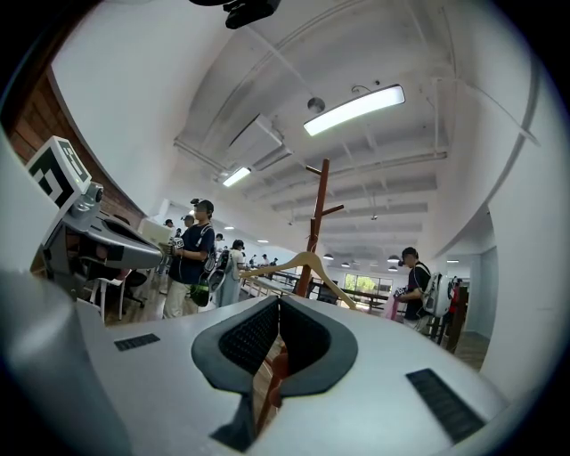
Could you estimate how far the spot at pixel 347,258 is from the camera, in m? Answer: 4.663 metres.
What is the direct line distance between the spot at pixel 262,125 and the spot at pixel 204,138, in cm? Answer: The distance is about 158.3 centimetres.
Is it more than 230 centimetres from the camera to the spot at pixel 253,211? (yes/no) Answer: Yes
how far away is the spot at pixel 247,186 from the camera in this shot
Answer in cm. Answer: It's 391.6 centimetres away.
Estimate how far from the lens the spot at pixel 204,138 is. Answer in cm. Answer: Estimated at 213.7 centimetres.
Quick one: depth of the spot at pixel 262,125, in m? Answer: I'd say 1.403 metres.
